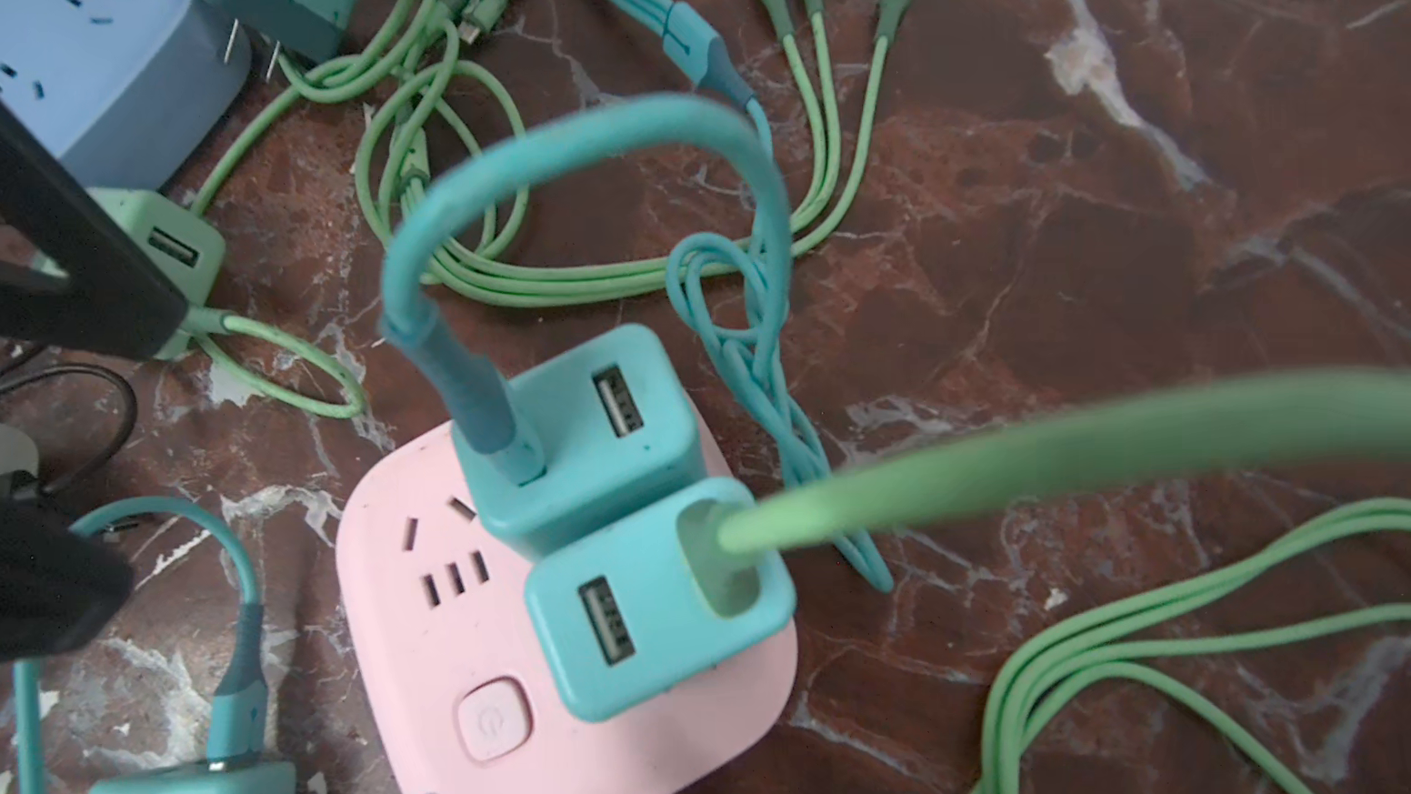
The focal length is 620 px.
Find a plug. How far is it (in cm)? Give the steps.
Position in the image: (642, 601)
Endpoints: (619, 521), (694, 674)
Size in the image = √((694 − 619)² + (674 − 521)²) = 170 px
True size ≈ 2.5 cm
Distance = focal length × true size ÷ size in the image = 620 × 2.5 ÷ 170 = 9.1 cm
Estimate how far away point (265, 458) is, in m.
0.19
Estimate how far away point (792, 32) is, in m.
0.21
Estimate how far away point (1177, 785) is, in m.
0.15
